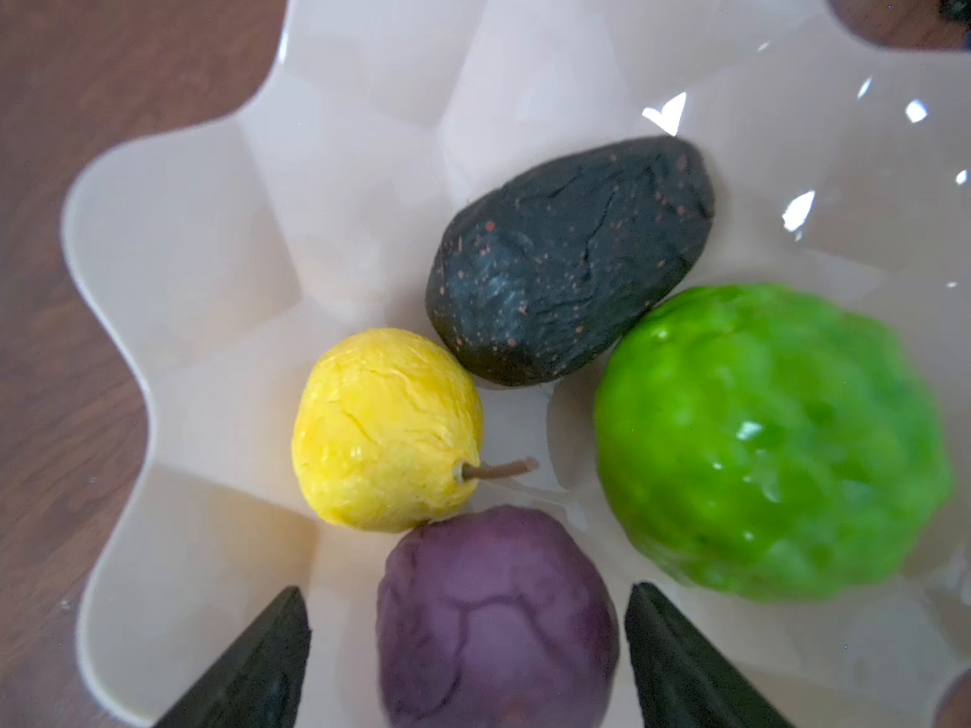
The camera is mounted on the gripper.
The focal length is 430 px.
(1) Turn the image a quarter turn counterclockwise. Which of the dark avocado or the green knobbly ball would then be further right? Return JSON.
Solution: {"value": "the green knobbly ball"}
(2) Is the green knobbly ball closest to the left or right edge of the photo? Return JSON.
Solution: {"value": "right"}
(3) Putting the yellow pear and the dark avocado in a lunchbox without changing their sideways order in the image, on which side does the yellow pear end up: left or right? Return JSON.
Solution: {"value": "left"}
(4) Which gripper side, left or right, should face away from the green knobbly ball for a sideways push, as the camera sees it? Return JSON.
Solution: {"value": "left"}
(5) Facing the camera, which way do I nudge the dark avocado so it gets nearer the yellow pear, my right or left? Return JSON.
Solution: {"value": "right"}
